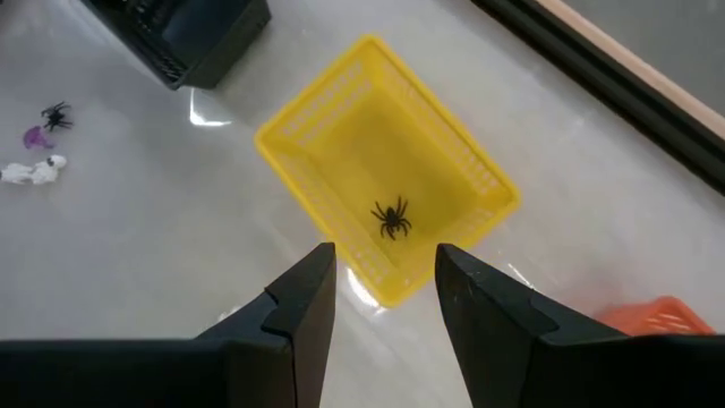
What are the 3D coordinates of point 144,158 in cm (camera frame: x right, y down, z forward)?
(-20.1, -4.2, 34.3)

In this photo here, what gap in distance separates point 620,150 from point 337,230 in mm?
217

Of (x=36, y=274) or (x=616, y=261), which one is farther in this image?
(x=36, y=274)

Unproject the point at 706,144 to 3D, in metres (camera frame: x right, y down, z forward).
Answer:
(0.240, -0.041, 0.256)

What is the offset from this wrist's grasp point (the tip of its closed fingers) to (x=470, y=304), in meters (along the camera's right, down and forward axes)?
(0.014, 0.004, -0.025)

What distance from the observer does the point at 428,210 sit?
0.948 ft

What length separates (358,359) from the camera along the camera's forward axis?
29.6 centimetres

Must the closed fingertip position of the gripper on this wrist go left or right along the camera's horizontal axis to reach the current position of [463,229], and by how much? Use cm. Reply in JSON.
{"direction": "right", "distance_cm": 6.0}

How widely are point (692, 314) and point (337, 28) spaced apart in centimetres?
31.6

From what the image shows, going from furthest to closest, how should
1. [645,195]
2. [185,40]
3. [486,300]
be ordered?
1. [185,40]
2. [645,195]
3. [486,300]

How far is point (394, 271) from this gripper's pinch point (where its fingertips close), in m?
0.173

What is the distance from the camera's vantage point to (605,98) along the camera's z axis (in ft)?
0.908

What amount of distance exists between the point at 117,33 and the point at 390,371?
34.6 cm

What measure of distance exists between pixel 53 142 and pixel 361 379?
368 mm

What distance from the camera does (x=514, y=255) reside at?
280 millimetres

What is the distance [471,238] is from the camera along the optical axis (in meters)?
0.235

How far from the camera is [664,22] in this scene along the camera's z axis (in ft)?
0.887

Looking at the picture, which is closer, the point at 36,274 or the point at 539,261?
the point at 539,261

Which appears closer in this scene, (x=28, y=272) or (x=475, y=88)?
(x=475, y=88)

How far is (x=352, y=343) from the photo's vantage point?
298 mm

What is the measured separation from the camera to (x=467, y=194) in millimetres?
283

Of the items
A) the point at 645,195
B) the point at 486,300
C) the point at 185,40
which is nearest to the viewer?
the point at 486,300

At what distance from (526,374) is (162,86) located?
37.9cm

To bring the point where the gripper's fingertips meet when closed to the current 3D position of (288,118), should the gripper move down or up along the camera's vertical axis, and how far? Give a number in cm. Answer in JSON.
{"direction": "up", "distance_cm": 7.9}

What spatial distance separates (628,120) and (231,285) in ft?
1.112

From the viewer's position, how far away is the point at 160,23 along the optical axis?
0.344m

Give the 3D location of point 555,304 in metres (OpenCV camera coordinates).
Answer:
(0.038, 0.019, 0.072)
